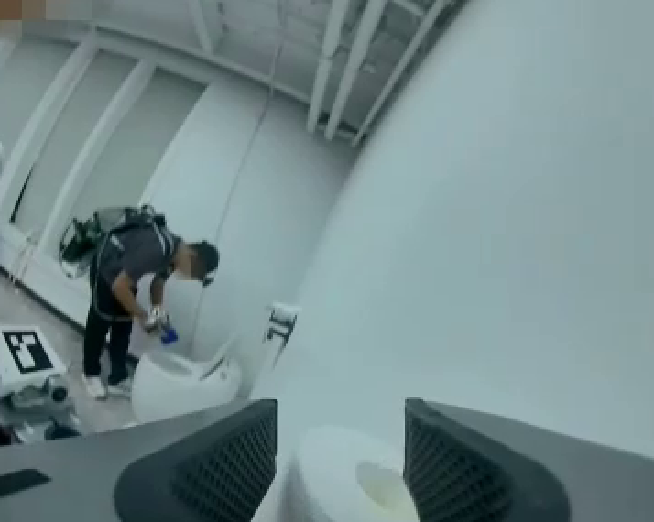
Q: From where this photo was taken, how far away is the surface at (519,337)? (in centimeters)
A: Roughly 14.3 centimetres.
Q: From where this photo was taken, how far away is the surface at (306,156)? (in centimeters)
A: Roughly 239.1 centimetres.
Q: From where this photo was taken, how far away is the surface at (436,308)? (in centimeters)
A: Roughly 24.6 centimetres.
